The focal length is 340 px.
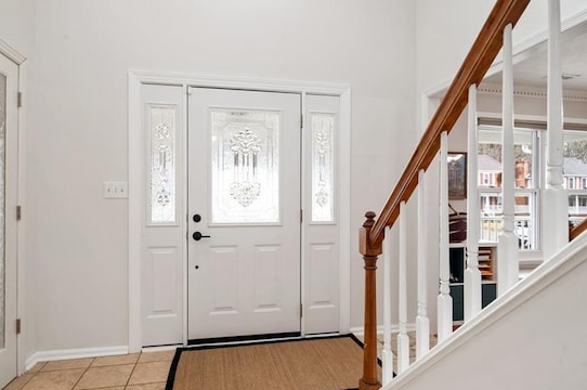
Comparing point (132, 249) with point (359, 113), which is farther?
point (359, 113)

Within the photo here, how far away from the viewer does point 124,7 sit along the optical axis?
256cm

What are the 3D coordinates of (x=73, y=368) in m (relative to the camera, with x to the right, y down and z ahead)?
(-1.51, 1.19, 2.24)

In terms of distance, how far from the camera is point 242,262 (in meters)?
2.74

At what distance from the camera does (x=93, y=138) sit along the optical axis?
2483 mm

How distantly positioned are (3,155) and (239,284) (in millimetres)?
1822

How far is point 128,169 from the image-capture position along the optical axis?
99.4 inches

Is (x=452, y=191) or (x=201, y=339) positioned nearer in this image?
(x=201, y=339)

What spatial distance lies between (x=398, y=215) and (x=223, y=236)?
1.67m

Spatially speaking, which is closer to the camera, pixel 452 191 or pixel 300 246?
pixel 300 246

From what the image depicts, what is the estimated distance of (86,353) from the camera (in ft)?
7.94

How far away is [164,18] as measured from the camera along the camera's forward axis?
8.61 feet

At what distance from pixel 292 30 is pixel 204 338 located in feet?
8.54

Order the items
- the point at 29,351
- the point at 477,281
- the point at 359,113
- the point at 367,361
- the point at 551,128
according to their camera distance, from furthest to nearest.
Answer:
the point at 359,113
the point at 29,351
the point at 367,361
the point at 477,281
the point at 551,128

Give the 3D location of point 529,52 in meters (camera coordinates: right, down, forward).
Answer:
(1.36, -0.83, 2.06)

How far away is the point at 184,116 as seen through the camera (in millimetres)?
2642

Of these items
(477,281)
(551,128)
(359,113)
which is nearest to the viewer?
(551,128)

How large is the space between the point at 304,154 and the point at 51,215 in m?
1.97

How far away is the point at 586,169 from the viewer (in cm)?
426

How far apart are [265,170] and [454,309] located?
2.08 m

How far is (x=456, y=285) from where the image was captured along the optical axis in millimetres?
3190

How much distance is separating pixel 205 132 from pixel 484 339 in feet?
7.61

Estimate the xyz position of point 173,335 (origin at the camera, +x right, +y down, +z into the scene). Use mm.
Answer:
(-934, 1092, 2584)
